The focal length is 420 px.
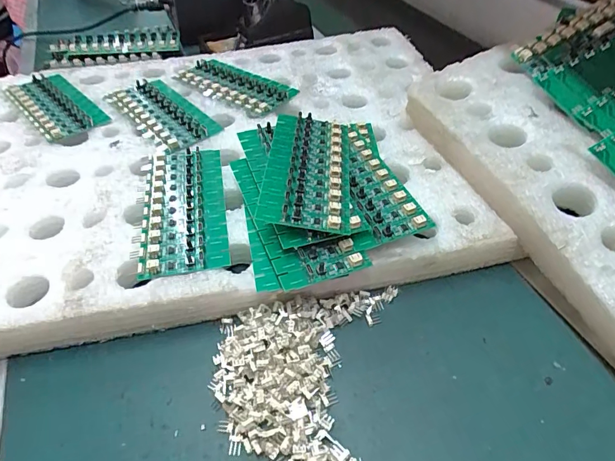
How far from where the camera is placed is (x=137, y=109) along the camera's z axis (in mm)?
426

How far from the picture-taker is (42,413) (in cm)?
25.7

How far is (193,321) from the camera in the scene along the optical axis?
0.294 m

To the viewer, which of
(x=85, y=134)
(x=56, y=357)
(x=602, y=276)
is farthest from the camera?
(x=85, y=134)

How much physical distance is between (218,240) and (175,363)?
89 millimetres

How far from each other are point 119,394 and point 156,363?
0.090ft

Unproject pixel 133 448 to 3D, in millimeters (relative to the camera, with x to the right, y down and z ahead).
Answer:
(-101, 126, 241)

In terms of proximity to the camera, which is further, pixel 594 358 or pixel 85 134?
pixel 85 134

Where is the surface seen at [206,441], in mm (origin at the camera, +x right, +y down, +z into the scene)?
(-59, 124, 244)

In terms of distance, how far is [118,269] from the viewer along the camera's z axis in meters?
0.290

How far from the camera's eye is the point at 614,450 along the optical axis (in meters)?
0.235

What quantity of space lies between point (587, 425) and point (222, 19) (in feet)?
2.064

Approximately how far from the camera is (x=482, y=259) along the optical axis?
0.312 metres

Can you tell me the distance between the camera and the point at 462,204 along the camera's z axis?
327mm

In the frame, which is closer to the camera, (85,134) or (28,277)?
(28,277)

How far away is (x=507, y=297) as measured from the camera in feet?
1.010

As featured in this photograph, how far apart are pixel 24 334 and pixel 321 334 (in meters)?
0.191

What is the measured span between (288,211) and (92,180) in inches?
7.67

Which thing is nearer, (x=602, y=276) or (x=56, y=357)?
(x=602, y=276)

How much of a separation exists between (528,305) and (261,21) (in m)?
0.530

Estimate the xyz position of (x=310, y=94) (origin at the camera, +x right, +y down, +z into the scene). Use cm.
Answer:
(0.3, -15.1, 46.1)

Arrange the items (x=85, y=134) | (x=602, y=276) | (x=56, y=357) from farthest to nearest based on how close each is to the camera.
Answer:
(x=85, y=134) → (x=56, y=357) → (x=602, y=276)

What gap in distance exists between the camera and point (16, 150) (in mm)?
387
